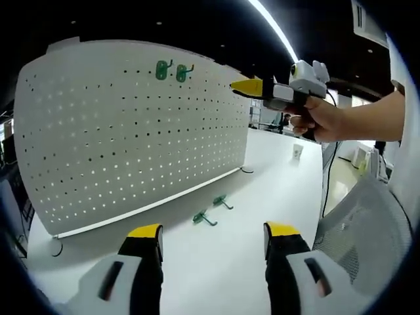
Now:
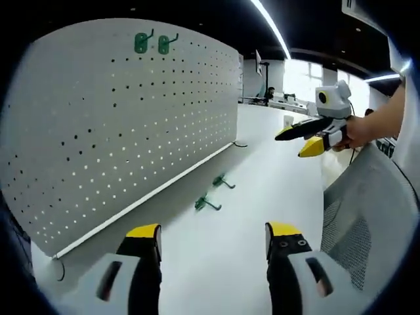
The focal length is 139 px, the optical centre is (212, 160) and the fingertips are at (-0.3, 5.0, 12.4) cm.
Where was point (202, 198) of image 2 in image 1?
[200, 214]
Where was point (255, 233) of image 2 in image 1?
[251, 249]
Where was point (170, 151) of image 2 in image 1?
[179, 169]
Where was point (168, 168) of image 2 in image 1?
[175, 183]
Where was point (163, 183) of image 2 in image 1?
[168, 196]
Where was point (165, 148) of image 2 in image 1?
[174, 166]
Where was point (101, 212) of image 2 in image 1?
[109, 210]
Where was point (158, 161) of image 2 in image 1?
[167, 176]
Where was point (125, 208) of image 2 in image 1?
[131, 211]
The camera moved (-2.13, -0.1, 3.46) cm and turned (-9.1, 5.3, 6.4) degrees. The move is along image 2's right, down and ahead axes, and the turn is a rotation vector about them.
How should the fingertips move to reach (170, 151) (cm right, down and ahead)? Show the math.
Same point in image 1: (179, 169)
Lens distortion: small
Corrected for the turn = (179, 169) rotated by (9.1, -5.3, -6.4) degrees = (165, 151)
Disparity in x = 165 - 170 = -5 px, too small to triangulate
Estimated depth: about 30.1 cm
Right of the camera: about -9.4 cm
Down from the camera: about -2.0 cm
From the fingertips = (right, down, depth) - fingertips = (-9.4, -2.0, 30.1) - (-0.3, 5.0, 12.4) = (-9.1, -7.0, 17.7) cm
Between the fingers? no
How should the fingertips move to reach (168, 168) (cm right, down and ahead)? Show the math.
Same point in image 1: (175, 183)
Lens distortion: small
Corrected for the turn = (175, 183) rotated by (9.1, -5.3, -6.4) degrees = (163, 166)
Disparity in x = 163 - 168 = -5 px, too small to triangulate
Estimated depth: about 31.1 cm
Right of the camera: about -10.2 cm
Down from the camera: about 1.8 cm
From the fingertips = (right, down, depth) - fingertips = (-10.2, 1.8, 31.1) - (-0.3, 5.0, 12.4) = (-9.9, -3.2, 18.7) cm
Between the fingers? no
